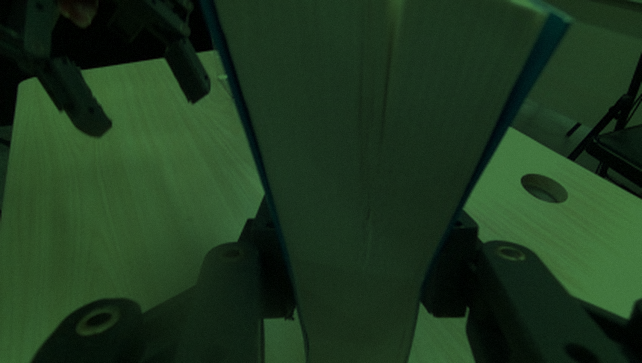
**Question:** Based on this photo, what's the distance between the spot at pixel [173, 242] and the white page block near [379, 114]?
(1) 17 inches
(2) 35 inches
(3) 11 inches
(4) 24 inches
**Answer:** 3

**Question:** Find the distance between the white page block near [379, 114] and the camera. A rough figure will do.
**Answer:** 2 inches.

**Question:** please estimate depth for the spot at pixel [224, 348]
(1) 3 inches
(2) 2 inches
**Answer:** 2

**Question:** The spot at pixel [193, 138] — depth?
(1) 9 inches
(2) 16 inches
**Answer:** 2

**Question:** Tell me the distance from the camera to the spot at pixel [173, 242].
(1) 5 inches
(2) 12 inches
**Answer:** 2

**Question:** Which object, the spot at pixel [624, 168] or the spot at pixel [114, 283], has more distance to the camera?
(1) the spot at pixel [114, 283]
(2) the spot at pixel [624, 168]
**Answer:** 2

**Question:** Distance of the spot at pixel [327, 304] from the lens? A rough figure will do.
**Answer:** 3 inches.

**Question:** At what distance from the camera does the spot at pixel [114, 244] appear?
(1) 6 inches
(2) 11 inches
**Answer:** 2

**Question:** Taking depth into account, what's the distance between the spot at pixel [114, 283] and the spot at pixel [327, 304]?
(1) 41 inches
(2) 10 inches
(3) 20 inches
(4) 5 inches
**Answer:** 2

